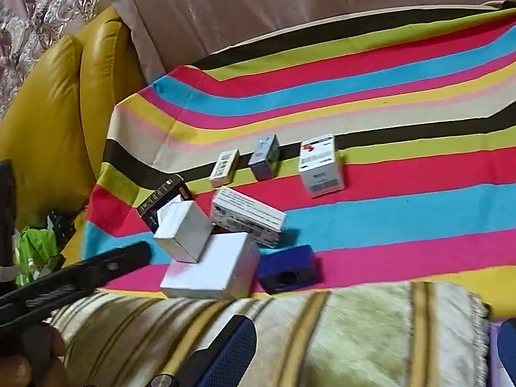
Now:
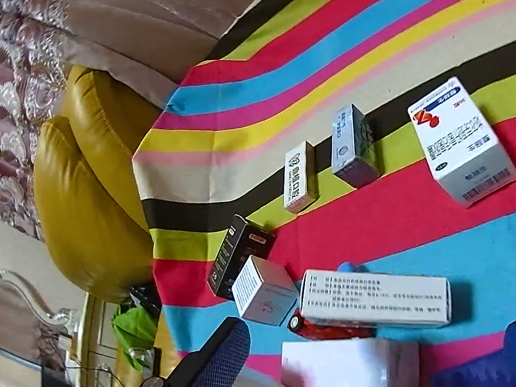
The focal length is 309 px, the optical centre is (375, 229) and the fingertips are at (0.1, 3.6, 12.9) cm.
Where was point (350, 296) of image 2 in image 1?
[238, 202]
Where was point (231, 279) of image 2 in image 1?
[157, 210]
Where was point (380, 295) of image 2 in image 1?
[252, 207]
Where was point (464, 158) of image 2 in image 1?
[315, 165]
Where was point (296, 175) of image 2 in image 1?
[224, 165]
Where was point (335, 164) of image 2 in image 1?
[251, 161]
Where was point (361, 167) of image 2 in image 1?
[265, 166]
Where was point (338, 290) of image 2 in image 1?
[233, 197]
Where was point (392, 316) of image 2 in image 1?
[253, 217]
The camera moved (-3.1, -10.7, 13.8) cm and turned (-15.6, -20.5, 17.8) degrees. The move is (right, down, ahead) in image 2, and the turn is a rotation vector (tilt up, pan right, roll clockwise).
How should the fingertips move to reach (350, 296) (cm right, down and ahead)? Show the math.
Match in image 1: (238, 202)
Lens distortion: large, but it mostly cancels out here
Without the rotation = (238, 202) rotated by (15.6, 20.5, -17.8) degrees = (338, 146)
Parallax in y = 146 - 296 = -150 px
Pixels from centre = 146 - 229 = -83 px
Depth = (focal length * move down - pixels from centre * move ahead) / parallax = (309 * (-10.7) - (-83) * 13.8) / (-150) = (-3306.3 - (-1145.4)) / (-150) = -2160.9 / (-150) = 14.4 cm
Right of the camera = (x - centre x) * depth / focal length = (350 - 375) * 14.4 / 309 = -1.2 cm
Down from the camera = (y - centre y) * depth / focal length = (296 - 229) * 14.4 / 309 = 3.1 cm
Offset = (right, down, depth) - fingertips = (-1.2, 3.1, 14.4) - (0.1, 3.6, 12.9) = (-1.3, -0.5, 1.5) cm
If I closed now, would that point be between the fingertips? no
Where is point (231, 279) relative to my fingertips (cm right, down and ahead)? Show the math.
Match in image 1: (157, 210)
Lens distortion: too large to triangulate
Depth by eye ~ 28.3 cm
Right of the camera ~ -14.4 cm
Down from the camera ~ 5.0 cm
Offset = (right, down, depth) - fingertips = (-14.4, 5.0, 28.3) - (0.1, 3.6, 12.9) = (-14.5, 1.4, 15.4) cm
If I closed now, would that point be between the fingertips? no
